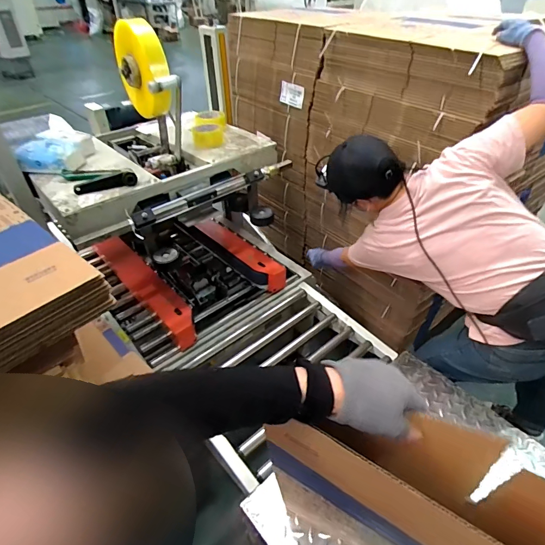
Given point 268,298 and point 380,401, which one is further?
point 268,298

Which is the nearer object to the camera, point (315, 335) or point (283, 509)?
point (283, 509)

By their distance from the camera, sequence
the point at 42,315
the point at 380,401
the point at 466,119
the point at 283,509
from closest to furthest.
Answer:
the point at 380,401 → the point at 42,315 → the point at 283,509 → the point at 466,119

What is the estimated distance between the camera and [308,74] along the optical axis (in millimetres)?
1373

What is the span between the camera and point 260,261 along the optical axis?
131.1 centimetres

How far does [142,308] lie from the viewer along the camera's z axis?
1.282 m

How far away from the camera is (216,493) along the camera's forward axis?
52.41 inches

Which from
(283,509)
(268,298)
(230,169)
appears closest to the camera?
(283,509)

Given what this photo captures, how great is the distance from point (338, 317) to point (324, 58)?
0.901 meters

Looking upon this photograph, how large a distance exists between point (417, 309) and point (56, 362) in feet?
3.916

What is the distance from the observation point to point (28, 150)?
1038mm

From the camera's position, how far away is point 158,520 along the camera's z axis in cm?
69.1

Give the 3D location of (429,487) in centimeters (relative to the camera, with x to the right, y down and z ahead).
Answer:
(18.5, 25.3, 43.5)

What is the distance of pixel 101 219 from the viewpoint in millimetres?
948

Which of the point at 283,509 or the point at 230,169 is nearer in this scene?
the point at 283,509

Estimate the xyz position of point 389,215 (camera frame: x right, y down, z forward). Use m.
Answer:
(0.318, -0.156, 1.005)

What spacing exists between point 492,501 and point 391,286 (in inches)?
40.55

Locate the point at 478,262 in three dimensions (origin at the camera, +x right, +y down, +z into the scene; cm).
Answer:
(51.1, -2.5, 91.8)

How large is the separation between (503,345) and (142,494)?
86.7 centimetres

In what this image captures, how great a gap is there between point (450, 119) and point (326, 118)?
1.551 feet

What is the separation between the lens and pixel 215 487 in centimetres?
134.1

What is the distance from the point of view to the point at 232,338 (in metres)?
1.180

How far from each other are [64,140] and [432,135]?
110.6 centimetres
